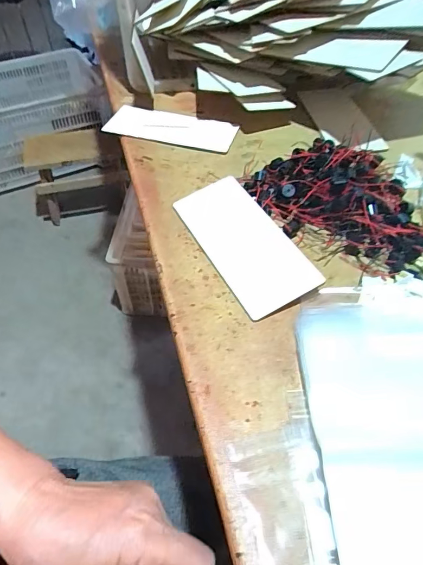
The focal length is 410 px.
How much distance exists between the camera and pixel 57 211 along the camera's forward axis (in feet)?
4.71

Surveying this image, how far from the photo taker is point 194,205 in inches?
14.97

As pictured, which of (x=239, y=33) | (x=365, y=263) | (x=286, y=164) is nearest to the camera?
(x=365, y=263)

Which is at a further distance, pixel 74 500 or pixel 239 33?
pixel 239 33

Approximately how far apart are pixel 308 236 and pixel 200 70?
28.8cm

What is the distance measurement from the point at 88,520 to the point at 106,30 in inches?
28.46

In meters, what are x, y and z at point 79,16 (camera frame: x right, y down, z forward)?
(-0.220, -0.442, 0.675)

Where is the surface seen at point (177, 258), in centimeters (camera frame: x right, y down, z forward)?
(-2.8, -2.0, 34.0)

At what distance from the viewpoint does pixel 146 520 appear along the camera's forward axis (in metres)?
0.23

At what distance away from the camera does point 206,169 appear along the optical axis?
0.43 m

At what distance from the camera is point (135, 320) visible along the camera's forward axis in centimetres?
117.4

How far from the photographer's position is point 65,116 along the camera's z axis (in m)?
1.45

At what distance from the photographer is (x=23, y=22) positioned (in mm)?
2271

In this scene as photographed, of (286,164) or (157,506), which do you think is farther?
(286,164)

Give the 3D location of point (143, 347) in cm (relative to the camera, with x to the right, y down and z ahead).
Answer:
(-18.7, 17.8, 111.2)

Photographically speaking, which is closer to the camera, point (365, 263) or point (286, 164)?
point (365, 263)

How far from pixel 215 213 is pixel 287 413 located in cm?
18.9

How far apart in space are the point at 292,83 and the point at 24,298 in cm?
102.9

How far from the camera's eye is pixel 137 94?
548mm

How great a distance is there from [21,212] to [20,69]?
60.7 centimetres

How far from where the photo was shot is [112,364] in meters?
1.09

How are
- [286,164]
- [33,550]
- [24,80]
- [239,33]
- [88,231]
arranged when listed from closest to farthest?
1. [33,550]
2. [286,164]
3. [239,33]
4. [88,231]
5. [24,80]

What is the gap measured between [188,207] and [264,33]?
22.4 centimetres
